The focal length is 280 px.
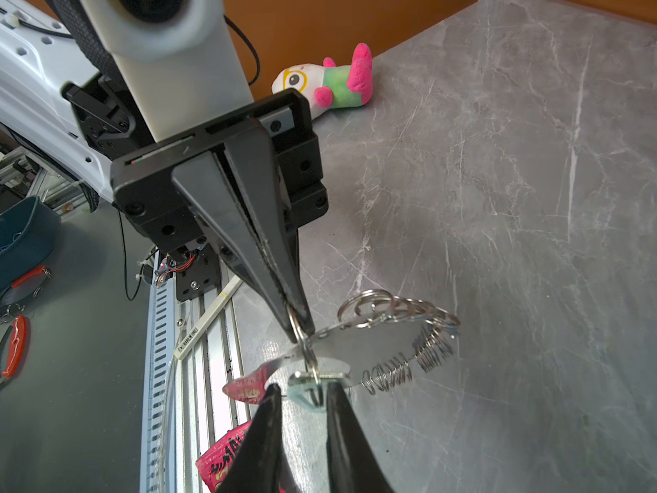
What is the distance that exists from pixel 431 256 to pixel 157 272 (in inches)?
16.11

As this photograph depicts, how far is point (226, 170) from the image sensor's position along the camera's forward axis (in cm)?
11.7

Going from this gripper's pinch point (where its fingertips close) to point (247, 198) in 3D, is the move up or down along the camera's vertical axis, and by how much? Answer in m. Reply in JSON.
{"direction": "up", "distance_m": 0.066}

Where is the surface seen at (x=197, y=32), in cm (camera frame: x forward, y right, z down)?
(8.0, -4.0, -6.1)

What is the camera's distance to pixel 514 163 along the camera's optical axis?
37.7cm

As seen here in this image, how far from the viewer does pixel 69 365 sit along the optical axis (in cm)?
38.4

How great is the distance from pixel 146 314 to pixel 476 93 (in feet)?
2.004

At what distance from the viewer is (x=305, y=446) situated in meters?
0.270

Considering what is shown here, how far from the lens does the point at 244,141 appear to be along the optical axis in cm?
11.4

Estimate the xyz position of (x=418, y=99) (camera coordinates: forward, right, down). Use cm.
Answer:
(49.2, 15.3, -23.9)

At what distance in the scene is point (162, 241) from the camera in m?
0.137

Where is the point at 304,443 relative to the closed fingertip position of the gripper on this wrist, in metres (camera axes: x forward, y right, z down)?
(0.176, -0.017, 0.130)

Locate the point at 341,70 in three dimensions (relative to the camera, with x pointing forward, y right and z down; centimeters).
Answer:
(47.6, 2.0, -28.3)

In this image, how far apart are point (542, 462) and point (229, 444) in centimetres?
27.1

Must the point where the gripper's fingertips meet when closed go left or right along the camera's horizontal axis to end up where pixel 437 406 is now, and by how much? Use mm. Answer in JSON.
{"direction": "right", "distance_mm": 106}

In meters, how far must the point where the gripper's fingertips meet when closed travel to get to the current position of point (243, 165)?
0.085

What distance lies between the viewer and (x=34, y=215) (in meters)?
0.508

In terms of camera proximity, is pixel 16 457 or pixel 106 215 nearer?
pixel 16 457

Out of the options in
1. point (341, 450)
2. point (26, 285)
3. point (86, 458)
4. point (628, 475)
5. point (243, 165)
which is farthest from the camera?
point (26, 285)

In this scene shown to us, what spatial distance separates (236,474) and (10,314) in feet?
2.330

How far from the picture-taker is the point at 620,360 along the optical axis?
0.836 feet

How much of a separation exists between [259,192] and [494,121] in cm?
43.9

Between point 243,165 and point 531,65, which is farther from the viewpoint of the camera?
point 531,65

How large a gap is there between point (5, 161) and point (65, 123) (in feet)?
3.660

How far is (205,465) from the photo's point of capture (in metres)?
0.272

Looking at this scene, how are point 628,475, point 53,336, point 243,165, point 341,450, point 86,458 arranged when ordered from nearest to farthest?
1. point 341,450
2. point 243,165
3. point 628,475
4. point 86,458
5. point 53,336

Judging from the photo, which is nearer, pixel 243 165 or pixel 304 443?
pixel 243 165
